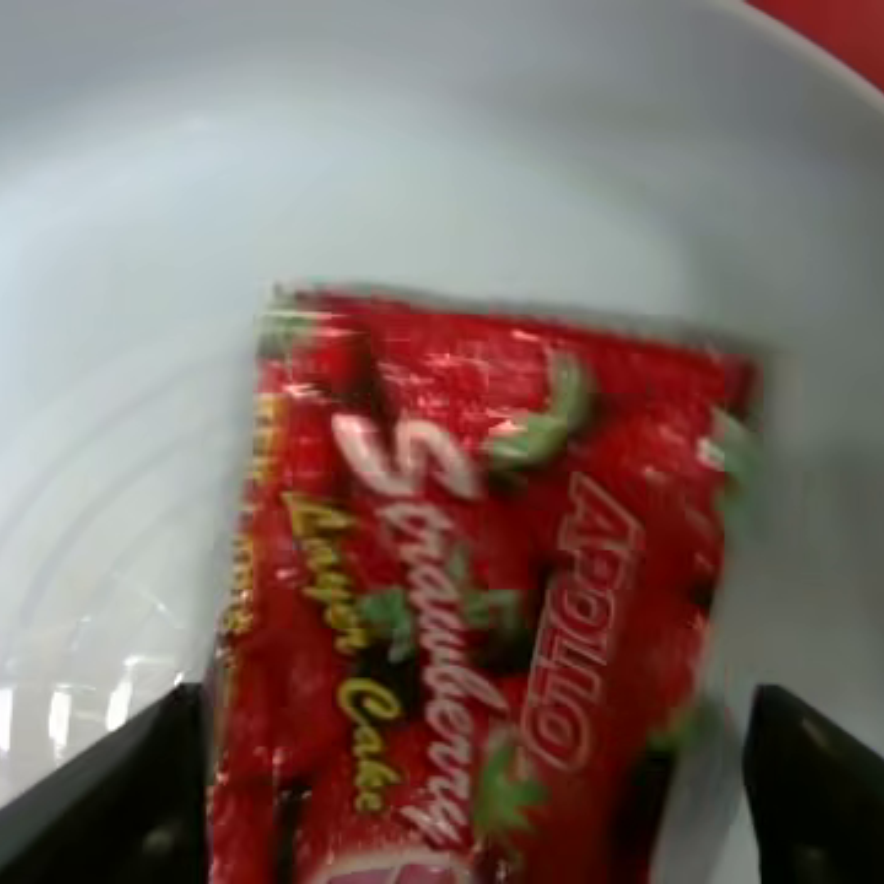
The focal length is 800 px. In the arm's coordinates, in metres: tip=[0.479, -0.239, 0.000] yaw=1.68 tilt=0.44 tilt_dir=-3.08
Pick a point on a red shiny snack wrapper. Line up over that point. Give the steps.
Red shiny snack wrapper: pixel (489, 590)
Spot straight below the gripper: (483, 726)
Offset right in the picture ~ 0.001 m
Offset up in the picture ~ 0.017 m
Picture right, in the arm's axes = (cos(yaw), sin(yaw)) = (cos(1.68), sin(1.68)) = (-0.109, 0.994)
Picture up, in the arm's axes = (-sin(yaw), cos(yaw)) = (-0.994, -0.109)
Move = offset right * picture right + offset up * picture up = 0.001 * (-0.109, 0.994) + 0.017 * (-0.994, -0.109) = (-0.017, -0.001) m
Goal = tip + move = (0.479, -0.239) + (-0.017, -0.001) = (0.462, -0.240) m
Length of the move = sqrt((-0.017)**2 + (-0.001)**2) = 0.017 m
Lined up before the move (within 0.02 m)? 0.017 < 0.02, so yes
